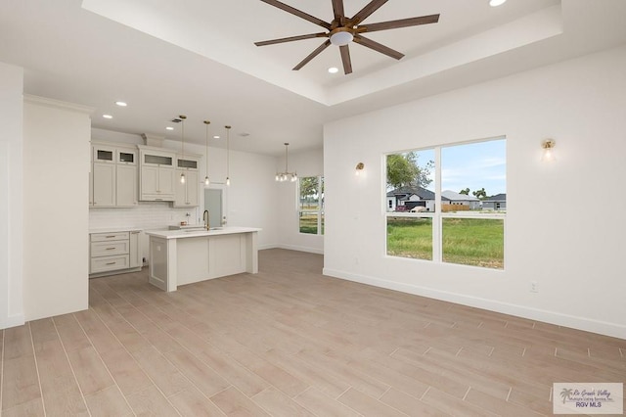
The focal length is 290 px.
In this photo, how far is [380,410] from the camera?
1943 mm

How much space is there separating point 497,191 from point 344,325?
264cm

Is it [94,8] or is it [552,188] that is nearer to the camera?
[94,8]

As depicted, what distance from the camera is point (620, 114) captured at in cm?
302

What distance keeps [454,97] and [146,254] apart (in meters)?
6.70

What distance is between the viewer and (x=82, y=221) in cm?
388

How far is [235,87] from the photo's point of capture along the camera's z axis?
4.02 metres

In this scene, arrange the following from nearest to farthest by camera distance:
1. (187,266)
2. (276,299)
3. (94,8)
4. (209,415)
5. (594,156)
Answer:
(209,415) < (94,8) < (594,156) < (276,299) < (187,266)

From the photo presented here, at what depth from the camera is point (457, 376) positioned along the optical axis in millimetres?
2334

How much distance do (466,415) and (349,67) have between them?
9.87 ft

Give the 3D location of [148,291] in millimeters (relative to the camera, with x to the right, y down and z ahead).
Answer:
(-2645, 1326, 4691)

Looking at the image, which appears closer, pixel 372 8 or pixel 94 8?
pixel 372 8

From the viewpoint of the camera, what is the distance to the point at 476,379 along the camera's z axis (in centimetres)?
229

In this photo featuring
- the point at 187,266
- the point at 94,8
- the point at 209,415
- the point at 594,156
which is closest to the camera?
the point at 209,415

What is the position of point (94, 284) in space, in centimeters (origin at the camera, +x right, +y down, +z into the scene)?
(-382, 132, 511)

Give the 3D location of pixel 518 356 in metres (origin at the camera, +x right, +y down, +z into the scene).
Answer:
(1.85, 1.33, 2.63)

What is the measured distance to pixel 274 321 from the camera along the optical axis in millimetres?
3463

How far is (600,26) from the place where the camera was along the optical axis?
2.71 metres

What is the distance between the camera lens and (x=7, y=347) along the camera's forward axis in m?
2.80

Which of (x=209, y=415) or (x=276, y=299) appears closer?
(x=209, y=415)

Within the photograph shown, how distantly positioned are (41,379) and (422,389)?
295 centimetres

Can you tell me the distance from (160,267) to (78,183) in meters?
1.75

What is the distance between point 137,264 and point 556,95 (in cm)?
743
